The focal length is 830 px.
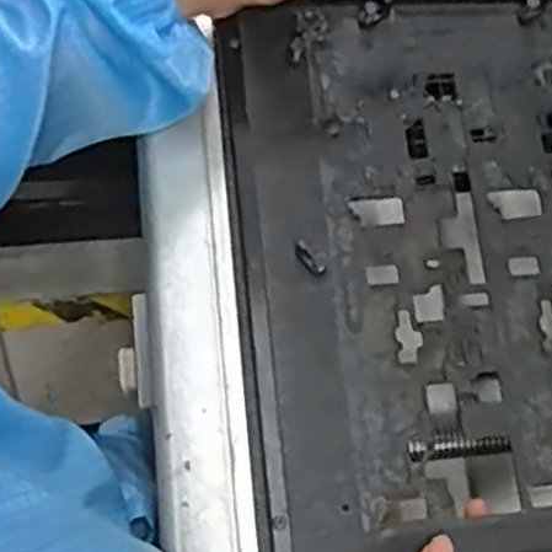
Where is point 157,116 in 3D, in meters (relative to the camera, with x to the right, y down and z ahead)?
(-0.064, -0.087, 0.475)

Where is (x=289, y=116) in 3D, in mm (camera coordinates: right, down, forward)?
(9, -91, 493)

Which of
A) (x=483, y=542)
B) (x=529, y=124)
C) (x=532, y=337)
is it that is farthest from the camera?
(x=529, y=124)

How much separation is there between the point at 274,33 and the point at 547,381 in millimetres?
258

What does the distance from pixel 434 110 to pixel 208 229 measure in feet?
0.495

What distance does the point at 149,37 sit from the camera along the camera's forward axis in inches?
16.31

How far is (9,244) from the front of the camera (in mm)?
1227

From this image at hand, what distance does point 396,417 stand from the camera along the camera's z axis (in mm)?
435

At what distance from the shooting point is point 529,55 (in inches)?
20.18

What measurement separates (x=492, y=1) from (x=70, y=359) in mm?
852

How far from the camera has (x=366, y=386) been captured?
439 millimetres

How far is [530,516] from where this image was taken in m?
0.418

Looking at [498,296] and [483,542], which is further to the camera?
[498,296]

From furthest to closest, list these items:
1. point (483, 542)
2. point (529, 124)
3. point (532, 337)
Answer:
point (529, 124)
point (532, 337)
point (483, 542)

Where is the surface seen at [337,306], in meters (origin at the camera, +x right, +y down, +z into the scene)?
(0.034, 0.017, 0.453)

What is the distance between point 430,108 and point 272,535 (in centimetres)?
26.2

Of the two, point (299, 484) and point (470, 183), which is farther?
point (470, 183)

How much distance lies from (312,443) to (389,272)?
0.347ft

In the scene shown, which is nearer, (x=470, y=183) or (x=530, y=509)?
(x=530, y=509)

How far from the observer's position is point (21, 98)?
410 mm

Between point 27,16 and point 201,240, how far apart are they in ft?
0.456

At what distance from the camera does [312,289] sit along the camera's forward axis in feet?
1.487

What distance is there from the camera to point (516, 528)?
1.362ft
